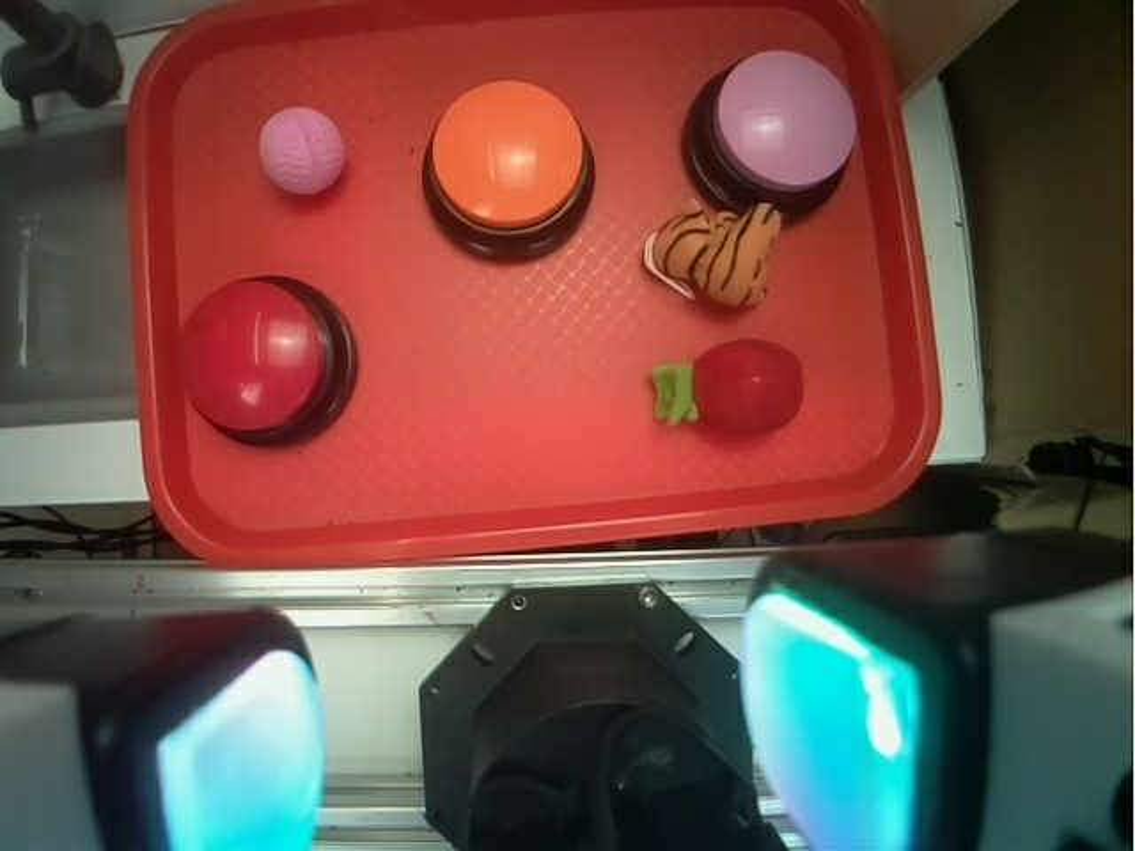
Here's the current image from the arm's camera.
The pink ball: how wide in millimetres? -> The width across the pink ball works out to 40 mm.
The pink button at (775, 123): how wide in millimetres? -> The width across the pink button at (775, 123) works out to 72 mm.
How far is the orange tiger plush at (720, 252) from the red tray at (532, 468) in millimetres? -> The red tray lies at a distance from the orange tiger plush of about 139 mm.
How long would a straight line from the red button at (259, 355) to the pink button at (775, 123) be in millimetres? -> From the red button at (259, 355) to the pink button at (775, 123) it is 269 mm.
